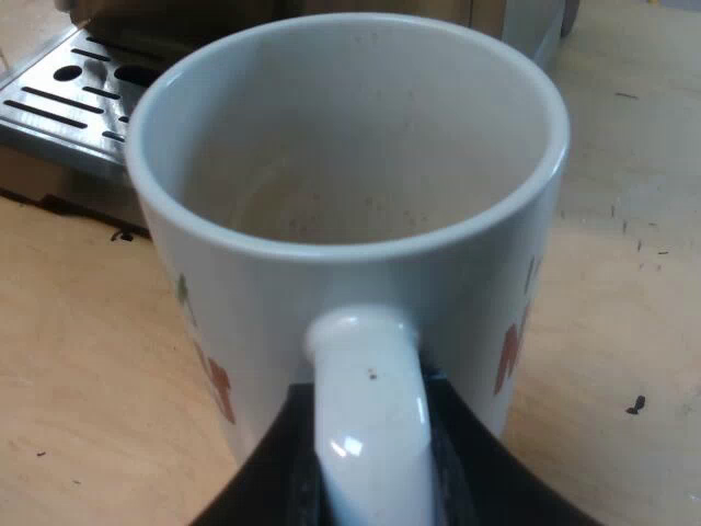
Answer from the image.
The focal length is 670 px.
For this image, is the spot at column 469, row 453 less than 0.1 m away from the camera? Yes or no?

Yes

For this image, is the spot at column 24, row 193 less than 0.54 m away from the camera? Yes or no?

Yes

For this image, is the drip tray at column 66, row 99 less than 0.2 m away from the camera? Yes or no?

No

